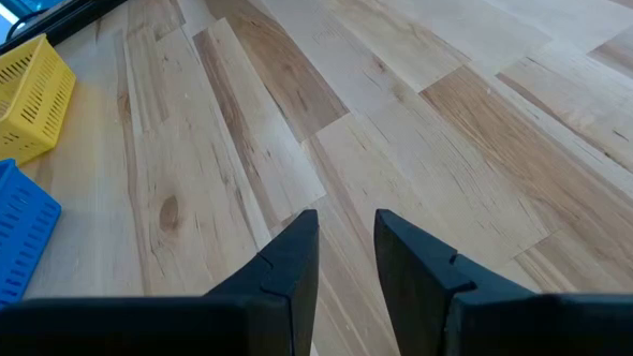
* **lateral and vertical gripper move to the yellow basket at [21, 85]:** 311 millimeters to the left, 8 millimeters up.
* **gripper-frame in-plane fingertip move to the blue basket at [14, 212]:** 242 millimeters to the left, 72 millimeters down.
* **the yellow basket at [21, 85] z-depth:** 351 millimeters.
